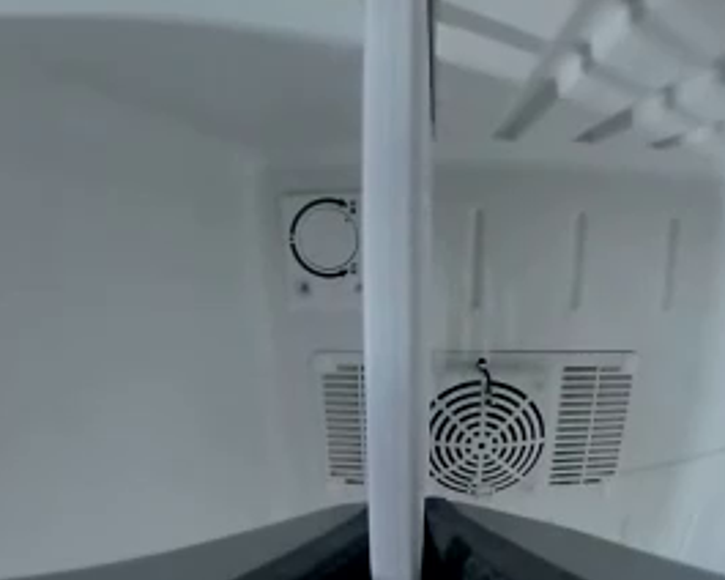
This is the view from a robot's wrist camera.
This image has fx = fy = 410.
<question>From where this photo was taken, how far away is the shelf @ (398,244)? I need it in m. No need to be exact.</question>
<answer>0.07 metres</answer>
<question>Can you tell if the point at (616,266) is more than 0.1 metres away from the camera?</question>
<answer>yep</answer>
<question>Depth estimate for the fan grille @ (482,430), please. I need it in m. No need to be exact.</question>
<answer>0.23 metres</answer>
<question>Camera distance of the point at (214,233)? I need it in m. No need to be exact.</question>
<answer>0.23 metres</answer>
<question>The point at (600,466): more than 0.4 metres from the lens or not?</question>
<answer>nope</answer>
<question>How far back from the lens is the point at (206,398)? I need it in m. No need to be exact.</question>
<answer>0.24 metres</answer>
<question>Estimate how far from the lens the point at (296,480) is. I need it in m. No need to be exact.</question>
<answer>0.26 metres</answer>
